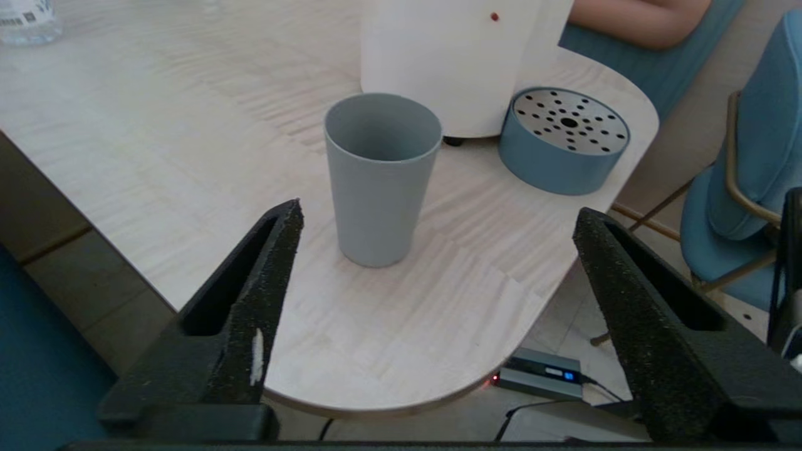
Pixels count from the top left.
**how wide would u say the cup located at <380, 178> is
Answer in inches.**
2.6

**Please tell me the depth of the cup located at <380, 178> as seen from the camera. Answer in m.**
0.257

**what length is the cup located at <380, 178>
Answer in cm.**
13.2

